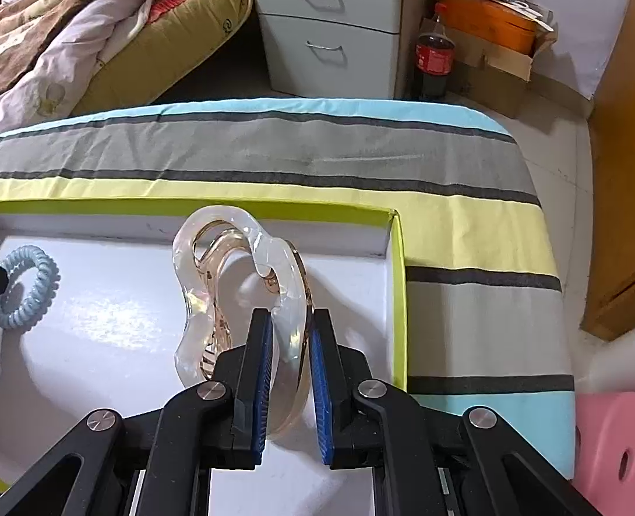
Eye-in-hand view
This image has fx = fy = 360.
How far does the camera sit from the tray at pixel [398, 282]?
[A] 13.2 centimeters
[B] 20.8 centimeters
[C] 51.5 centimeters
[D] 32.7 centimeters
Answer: [A]
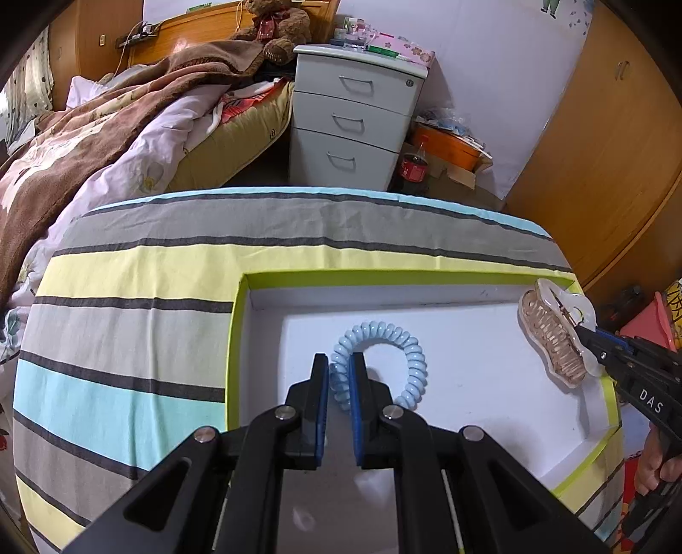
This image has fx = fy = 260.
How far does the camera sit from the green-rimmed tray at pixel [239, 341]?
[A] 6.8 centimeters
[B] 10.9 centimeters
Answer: [B]
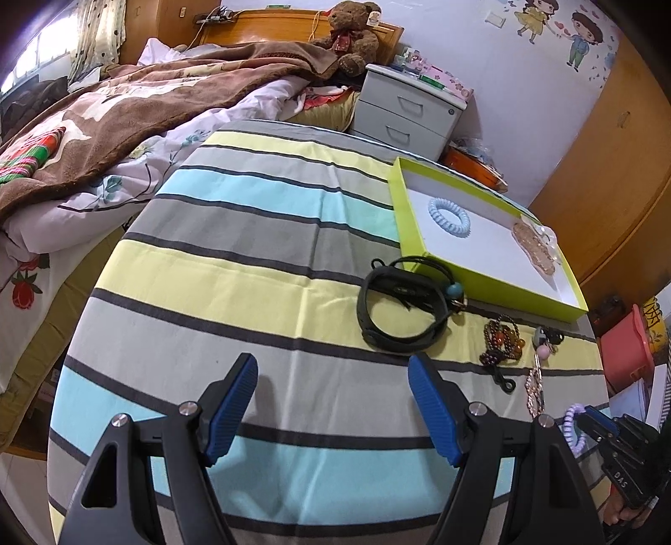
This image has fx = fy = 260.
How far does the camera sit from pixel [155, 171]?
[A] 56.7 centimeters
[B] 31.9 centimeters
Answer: [B]
